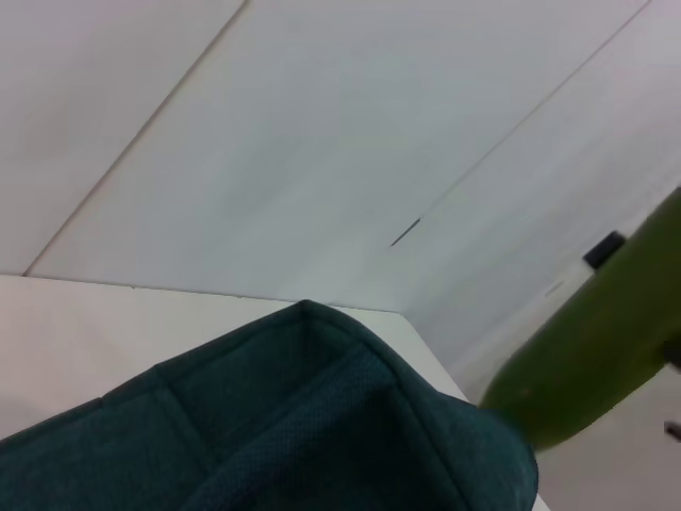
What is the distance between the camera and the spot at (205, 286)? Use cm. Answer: 56.0 cm
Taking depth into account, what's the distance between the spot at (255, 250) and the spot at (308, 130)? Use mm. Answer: 136 mm
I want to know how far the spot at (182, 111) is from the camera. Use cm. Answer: 38.3 cm
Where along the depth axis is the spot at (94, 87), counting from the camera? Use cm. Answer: 33.6 cm
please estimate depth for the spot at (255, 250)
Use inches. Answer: 21.9 in
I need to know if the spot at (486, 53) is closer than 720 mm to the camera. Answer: Yes
